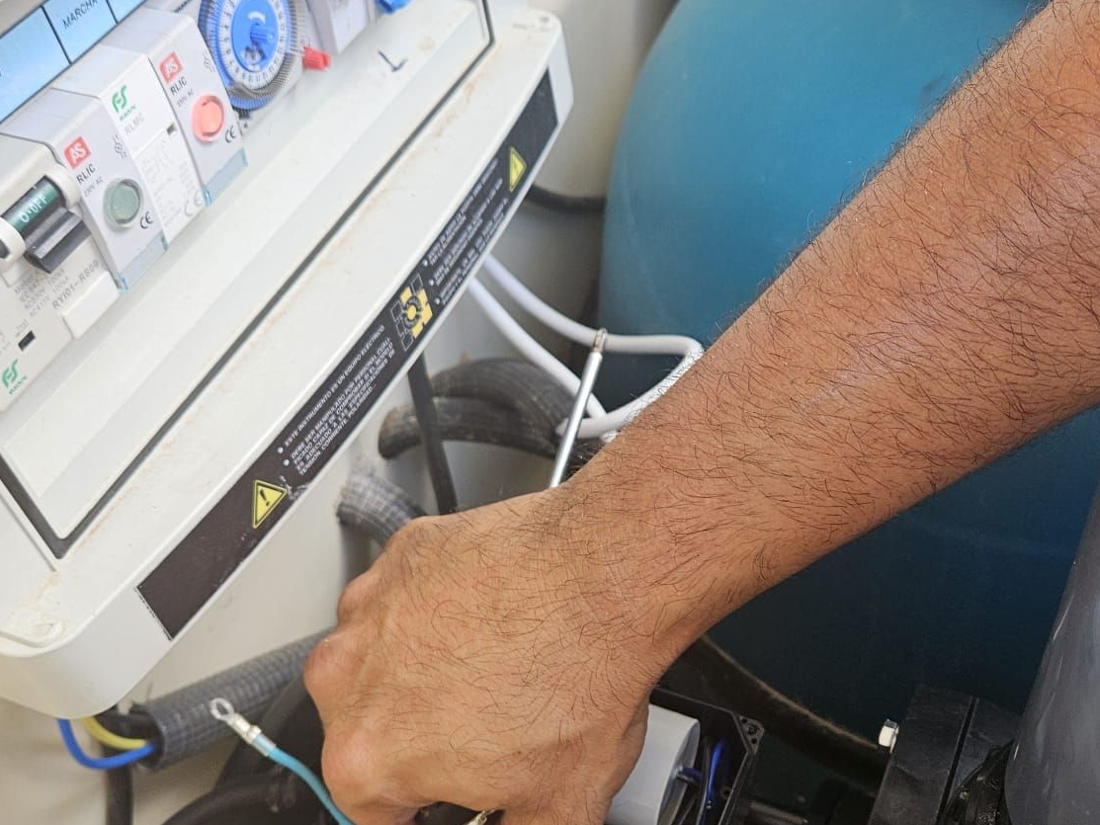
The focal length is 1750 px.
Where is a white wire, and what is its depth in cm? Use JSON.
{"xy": [578, 335], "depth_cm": 84.0}
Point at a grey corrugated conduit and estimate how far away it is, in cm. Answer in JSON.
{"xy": [274, 665], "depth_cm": 75.5}
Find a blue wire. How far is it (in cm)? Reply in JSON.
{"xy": [335, 813], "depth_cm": 63.8}
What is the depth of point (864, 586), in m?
0.770
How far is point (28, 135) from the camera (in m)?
0.488
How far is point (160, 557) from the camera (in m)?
0.532
